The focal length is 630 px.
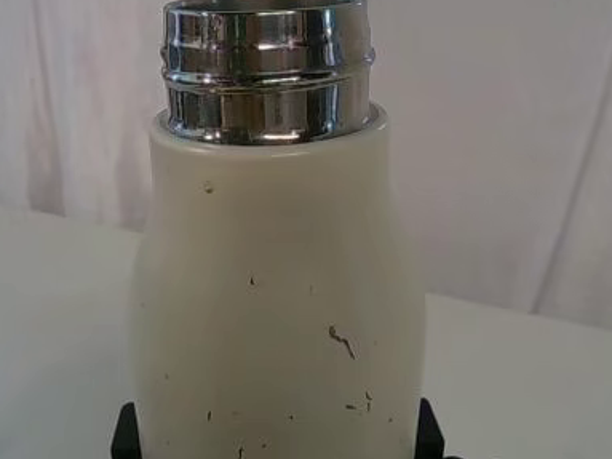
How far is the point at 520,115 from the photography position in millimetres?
477

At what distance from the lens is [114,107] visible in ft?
2.095

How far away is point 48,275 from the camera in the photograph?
1.704 feet

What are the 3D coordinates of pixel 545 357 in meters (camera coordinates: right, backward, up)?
(0.157, -0.430, -0.084)

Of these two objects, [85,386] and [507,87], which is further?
[507,87]

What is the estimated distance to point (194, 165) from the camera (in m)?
0.116

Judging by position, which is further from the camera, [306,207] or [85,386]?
[85,386]

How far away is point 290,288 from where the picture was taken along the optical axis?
0.120m

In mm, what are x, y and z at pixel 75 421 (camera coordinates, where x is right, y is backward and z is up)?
(-132, -353, -110)

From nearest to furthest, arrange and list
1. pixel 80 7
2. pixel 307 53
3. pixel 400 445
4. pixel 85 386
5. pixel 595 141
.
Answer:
pixel 307 53
pixel 400 445
pixel 85 386
pixel 595 141
pixel 80 7

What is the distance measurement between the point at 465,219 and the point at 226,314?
423 mm

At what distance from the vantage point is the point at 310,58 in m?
0.112

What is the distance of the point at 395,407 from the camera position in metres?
0.142

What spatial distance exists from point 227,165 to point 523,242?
43.5 cm

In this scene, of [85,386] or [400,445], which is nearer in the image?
[400,445]

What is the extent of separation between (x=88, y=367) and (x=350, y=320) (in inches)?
12.63

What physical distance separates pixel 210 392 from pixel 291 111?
0.059 m

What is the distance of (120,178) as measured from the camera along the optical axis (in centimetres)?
66.7

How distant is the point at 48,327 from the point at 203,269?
0.369 meters

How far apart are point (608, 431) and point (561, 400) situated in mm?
30

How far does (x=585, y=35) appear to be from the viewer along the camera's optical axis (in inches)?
17.50

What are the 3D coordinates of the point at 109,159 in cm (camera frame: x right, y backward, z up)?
(-21.3, -66.4, 7.6)

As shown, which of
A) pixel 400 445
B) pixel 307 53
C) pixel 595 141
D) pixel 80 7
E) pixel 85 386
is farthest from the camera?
pixel 80 7
